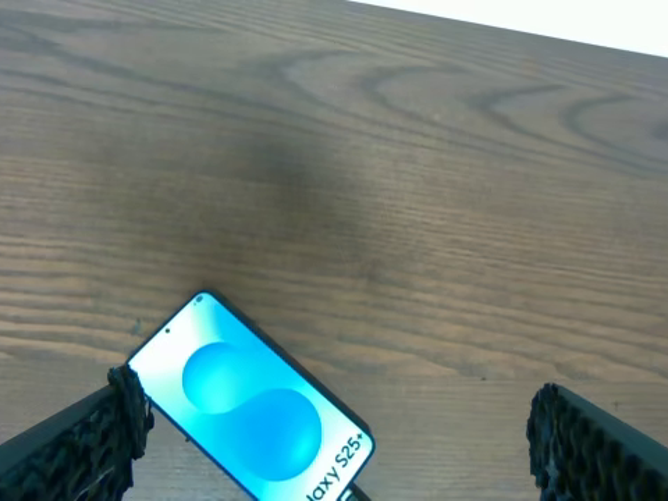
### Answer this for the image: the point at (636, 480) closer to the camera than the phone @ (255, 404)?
Yes.

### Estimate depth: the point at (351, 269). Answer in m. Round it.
Around 0.34 m.

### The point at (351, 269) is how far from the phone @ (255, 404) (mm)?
Around 118 mm.

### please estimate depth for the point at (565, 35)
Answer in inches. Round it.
Around 19 in.

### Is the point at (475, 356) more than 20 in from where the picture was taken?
No.

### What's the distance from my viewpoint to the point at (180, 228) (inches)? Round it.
Around 13 in.

